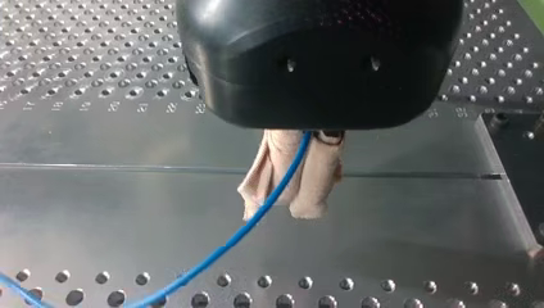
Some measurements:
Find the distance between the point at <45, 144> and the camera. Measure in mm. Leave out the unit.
249

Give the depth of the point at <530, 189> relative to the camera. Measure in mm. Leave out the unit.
220

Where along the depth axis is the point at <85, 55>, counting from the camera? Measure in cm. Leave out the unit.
31

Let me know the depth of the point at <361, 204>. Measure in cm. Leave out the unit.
22

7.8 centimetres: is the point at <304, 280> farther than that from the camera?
Yes.

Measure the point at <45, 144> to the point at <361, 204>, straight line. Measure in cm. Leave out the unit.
20

